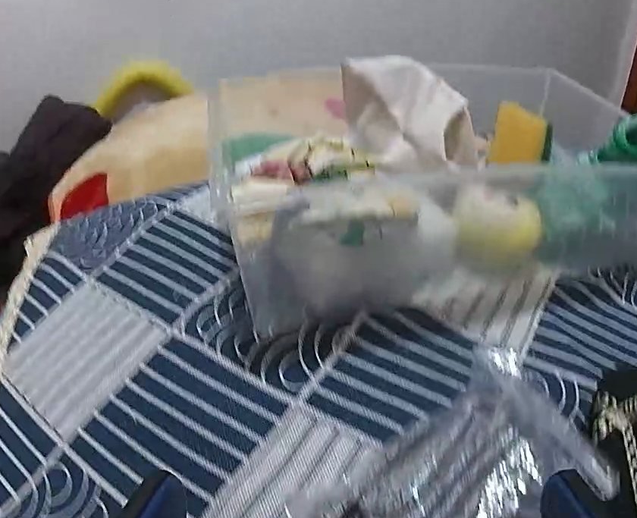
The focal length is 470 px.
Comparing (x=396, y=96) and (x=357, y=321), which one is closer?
(x=357, y=321)

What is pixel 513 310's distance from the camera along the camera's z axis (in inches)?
8.51

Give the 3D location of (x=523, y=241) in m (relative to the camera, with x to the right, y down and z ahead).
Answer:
(0.097, -0.011, 0.208)

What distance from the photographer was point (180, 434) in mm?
169

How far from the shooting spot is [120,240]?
10.51 inches

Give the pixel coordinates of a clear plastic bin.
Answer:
(629, 221)

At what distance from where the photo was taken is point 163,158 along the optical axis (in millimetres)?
560

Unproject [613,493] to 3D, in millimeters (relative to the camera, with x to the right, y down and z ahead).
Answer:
(98, 74, 117)

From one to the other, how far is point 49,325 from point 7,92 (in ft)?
4.815

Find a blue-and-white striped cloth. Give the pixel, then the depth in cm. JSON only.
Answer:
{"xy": [121, 343], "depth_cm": 20.8}

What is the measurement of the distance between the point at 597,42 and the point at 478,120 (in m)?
2.076

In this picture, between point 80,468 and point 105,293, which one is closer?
point 80,468

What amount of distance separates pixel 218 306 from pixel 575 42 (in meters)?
2.190

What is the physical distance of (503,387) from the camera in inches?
5.61

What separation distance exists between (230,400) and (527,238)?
0.154m

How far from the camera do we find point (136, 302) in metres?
0.228

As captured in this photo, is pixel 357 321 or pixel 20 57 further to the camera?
pixel 20 57

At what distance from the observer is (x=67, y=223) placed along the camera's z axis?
29.6 cm

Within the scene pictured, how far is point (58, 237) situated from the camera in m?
0.281
